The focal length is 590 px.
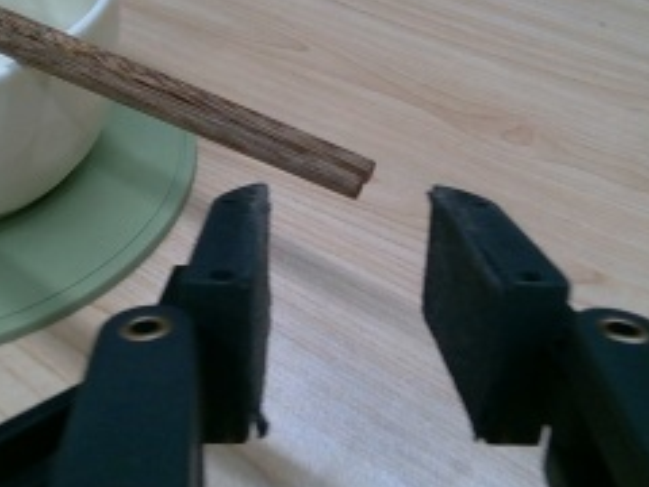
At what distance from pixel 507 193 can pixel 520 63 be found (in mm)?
94

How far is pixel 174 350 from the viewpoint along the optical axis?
0.221 feet

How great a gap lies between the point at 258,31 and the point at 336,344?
0.17 metres

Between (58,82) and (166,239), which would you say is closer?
(58,82)

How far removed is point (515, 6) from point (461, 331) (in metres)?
0.28

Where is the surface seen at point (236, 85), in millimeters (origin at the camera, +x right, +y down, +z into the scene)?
(-38, -69, 251)

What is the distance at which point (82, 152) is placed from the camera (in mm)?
181

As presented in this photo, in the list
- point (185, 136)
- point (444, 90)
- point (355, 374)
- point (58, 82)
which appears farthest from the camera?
point (444, 90)

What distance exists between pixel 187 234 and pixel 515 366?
0.14 metres

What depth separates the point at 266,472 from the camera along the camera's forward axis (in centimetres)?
14.7

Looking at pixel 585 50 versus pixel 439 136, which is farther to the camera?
pixel 585 50

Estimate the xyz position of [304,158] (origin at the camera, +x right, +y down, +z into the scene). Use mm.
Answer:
(-4, -18, 126)

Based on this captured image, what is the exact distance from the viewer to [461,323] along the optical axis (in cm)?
8.9

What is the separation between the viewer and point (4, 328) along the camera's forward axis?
161 millimetres

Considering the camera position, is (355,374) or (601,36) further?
(601,36)

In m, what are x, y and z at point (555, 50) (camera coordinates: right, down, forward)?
(0.113, -0.095, 0.288)

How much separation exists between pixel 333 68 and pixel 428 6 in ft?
0.27

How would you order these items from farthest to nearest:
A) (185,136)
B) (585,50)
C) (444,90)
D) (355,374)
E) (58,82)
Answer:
(585,50)
(444,90)
(185,136)
(355,374)
(58,82)

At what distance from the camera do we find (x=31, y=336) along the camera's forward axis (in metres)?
0.17

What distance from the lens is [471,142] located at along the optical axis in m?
0.24

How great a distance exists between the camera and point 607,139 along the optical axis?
0.802 ft

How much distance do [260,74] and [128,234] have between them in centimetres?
10.7

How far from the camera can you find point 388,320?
0.18 meters
